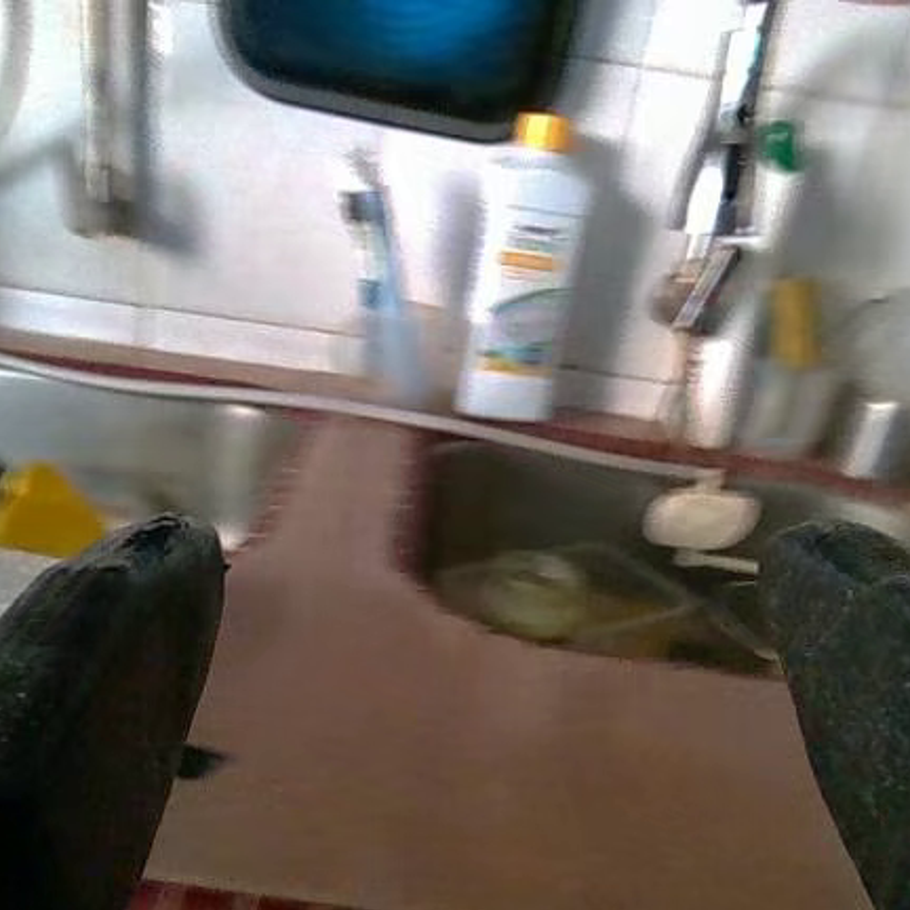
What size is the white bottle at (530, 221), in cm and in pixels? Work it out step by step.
Actual size ≈ 22.2 cm
Edge pixels: (509, 420), (542, 114)
Size in pixels = sqrt((542 - 509)^2 + (420 - 114)^2) = 308 px
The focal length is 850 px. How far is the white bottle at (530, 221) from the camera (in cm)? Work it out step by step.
Distance = focal length * actual size / size in pixels = 850 * 22.2 / 308 = 61.3 cm
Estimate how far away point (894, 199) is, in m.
0.644
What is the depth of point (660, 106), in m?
0.644
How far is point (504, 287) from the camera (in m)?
0.623
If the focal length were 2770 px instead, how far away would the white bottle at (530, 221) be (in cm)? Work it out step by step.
Distance = focal length * actual size / size in pixels = 2770 * 22.2 / 308 = 199.7 cm
